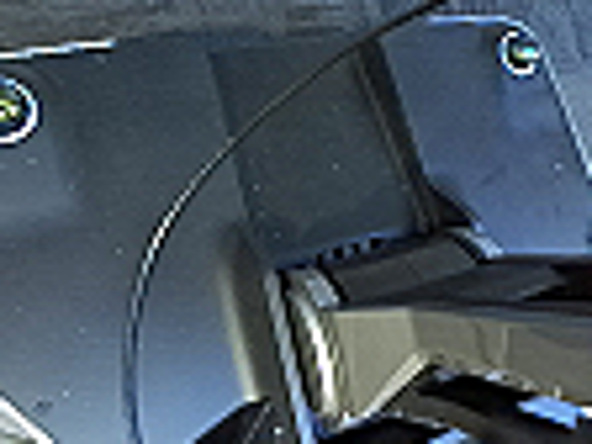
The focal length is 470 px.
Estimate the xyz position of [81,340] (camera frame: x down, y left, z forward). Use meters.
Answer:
(0.093, 0.166, 0.381)

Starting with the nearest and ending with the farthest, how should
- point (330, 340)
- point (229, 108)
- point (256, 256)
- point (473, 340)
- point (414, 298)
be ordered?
1. point (473, 340)
2. point (414, 298)
3. point (330, 340)
4. point (256, 256)
5. point (229, 108)

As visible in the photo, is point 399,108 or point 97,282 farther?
point 399,108

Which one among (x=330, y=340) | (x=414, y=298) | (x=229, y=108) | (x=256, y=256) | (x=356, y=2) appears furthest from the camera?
(x=356, y=2)

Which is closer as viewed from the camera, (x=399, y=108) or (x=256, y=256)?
(x=256, y=256)

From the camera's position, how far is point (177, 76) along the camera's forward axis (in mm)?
450

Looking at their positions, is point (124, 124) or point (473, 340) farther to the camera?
point (124, 124)

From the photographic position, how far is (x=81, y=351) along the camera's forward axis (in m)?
0.379

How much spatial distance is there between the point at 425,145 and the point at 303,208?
149mm

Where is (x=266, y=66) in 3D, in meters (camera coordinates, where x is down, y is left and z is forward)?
(-0.171, 0.031, 0.524)

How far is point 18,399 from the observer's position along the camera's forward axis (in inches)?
14.30

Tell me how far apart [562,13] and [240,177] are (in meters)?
0.890

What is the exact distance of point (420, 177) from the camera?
1.627 feet

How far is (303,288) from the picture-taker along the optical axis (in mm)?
363

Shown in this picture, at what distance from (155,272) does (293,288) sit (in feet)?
0.387

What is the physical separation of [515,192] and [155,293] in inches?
15.32

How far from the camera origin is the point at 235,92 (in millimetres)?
505

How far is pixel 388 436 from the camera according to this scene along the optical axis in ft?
1.392

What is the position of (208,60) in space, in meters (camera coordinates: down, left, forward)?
(-0.154, 0.082, 0.461)

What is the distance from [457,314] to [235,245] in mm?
236

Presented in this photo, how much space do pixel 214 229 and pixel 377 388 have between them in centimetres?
20.3

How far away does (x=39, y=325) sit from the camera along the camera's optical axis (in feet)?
1.236

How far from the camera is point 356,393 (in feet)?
1.037
